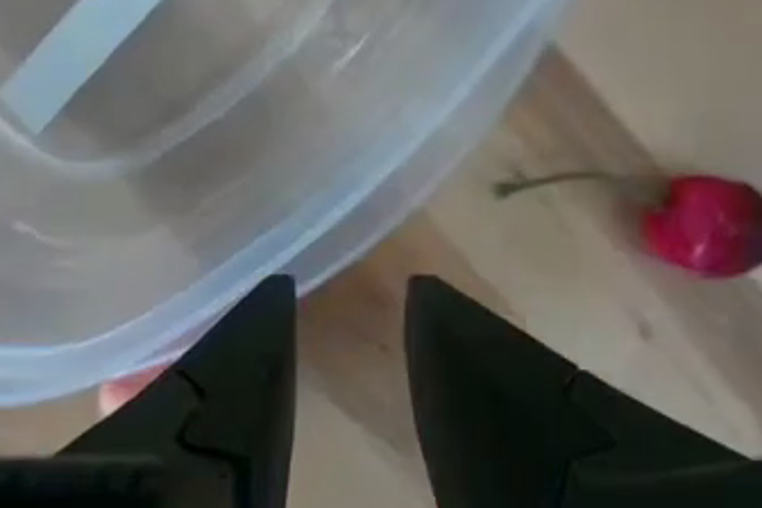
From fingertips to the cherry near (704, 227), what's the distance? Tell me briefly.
Roughly 79 millimeters.

